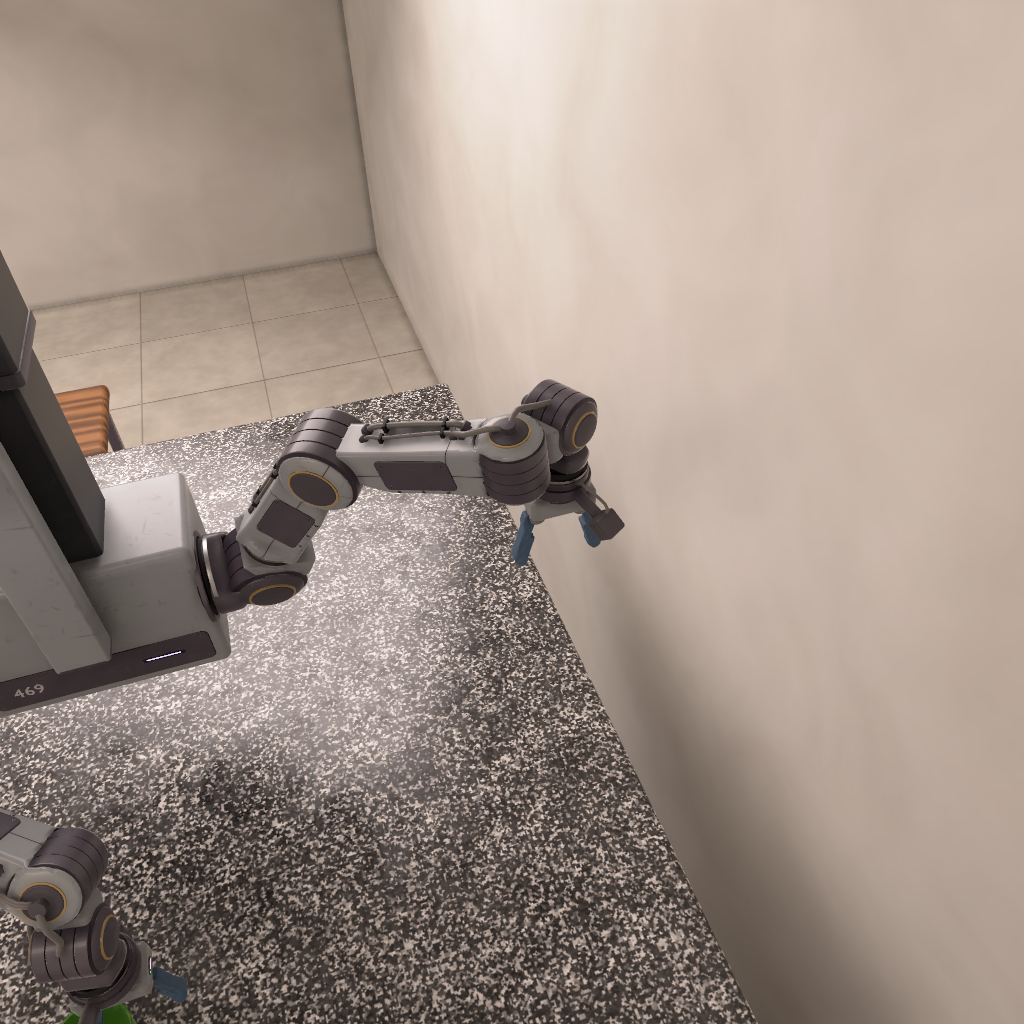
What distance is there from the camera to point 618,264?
1.481m

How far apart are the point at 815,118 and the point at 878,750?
75.1cm

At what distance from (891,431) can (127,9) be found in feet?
12.324

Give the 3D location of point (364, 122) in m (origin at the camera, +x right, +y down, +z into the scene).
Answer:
(-0.672, -1.775, 3.838)

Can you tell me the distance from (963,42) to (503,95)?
134.2 centimetres

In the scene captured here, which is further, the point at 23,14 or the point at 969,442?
the point at 23,14

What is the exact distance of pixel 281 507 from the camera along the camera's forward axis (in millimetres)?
916

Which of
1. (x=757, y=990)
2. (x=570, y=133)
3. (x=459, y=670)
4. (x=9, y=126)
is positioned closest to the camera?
(x=459, y=670)

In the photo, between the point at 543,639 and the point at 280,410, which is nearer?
the point at 543,639

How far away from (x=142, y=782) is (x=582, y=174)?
1.251 m

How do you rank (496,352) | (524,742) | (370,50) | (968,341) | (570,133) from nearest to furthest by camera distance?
(968,341) → (524,742) → (570,133) → (496,352) → (370,50)

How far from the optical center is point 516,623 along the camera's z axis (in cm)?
141.8

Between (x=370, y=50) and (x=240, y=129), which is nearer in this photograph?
(x=370, y=50)

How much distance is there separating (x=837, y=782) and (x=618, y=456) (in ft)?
2.492

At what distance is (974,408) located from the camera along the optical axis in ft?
2.560

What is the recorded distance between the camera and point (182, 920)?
3.533ft

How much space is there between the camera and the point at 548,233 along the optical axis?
5.889 ft

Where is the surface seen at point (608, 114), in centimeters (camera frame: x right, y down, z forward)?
(15.8, -65.1, 137.8)

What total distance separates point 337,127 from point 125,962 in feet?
12.775

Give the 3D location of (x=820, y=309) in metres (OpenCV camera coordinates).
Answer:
(0.353, -0.232, 0.965)

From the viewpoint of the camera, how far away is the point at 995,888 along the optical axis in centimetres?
90.9

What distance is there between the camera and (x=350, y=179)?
163.42 inches

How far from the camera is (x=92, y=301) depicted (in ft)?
13.532
